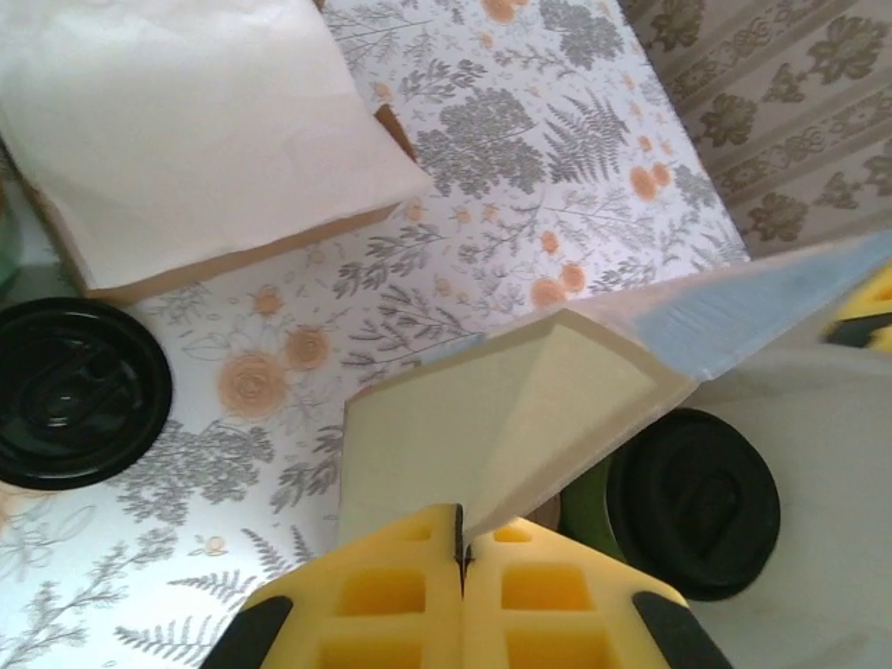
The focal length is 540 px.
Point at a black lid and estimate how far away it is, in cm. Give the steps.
Location: (85, 372)
Edges: (86, 300), (86, 484)
Size in the image = 484 - 300 = 184 px
True size: about 9.0 cm
Depth = focal length * true size / size in the image = 540 * 9.0 / 184 = 26.4 cm
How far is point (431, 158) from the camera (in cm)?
44.7
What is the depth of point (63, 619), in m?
0.259
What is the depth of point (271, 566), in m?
0.312
